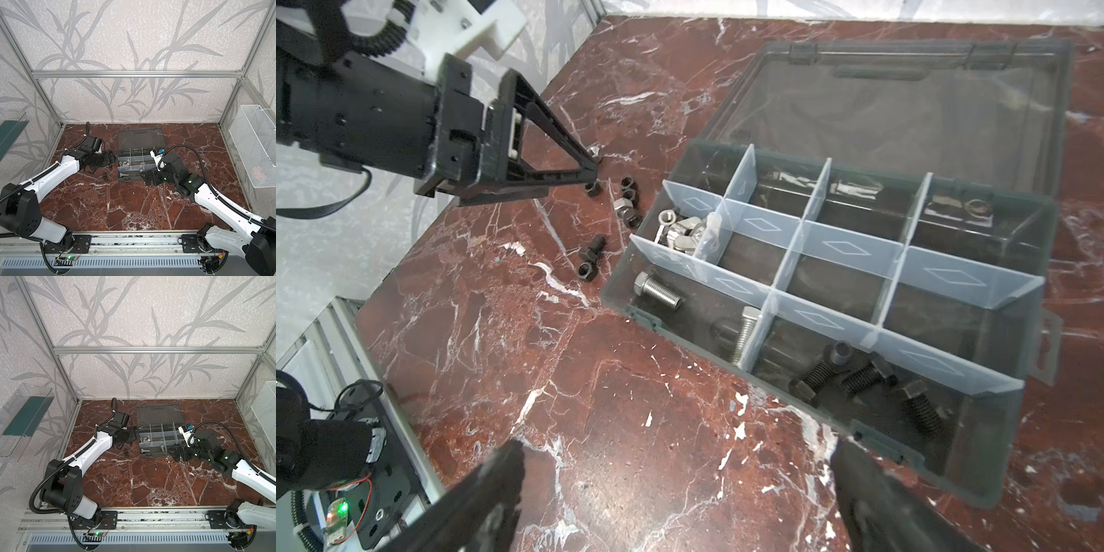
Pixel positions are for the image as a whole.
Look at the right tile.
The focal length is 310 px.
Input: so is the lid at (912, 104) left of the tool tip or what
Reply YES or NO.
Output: NO
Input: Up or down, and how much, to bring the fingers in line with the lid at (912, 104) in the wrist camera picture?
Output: up: 9.3 cm
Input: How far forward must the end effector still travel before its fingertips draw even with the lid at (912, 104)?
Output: 30.5 cm
